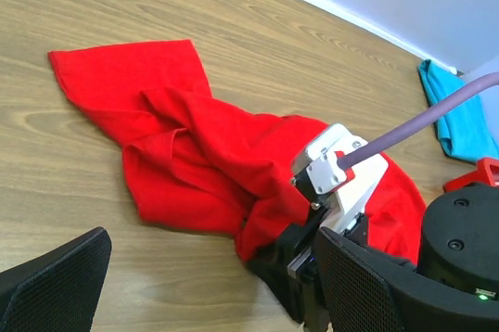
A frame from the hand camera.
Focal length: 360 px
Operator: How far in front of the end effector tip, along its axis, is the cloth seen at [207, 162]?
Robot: 16.3 cm
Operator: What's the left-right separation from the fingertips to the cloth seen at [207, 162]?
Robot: 1.1 cm left
